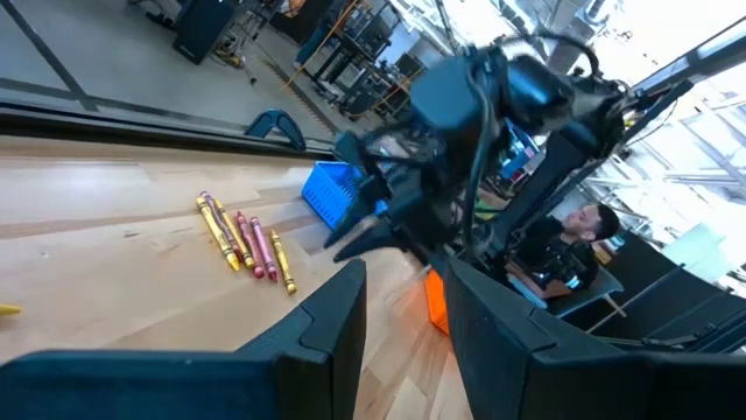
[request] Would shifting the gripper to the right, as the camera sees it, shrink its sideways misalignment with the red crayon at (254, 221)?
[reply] no
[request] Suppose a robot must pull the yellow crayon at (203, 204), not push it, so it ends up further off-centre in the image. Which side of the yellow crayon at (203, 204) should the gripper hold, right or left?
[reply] left
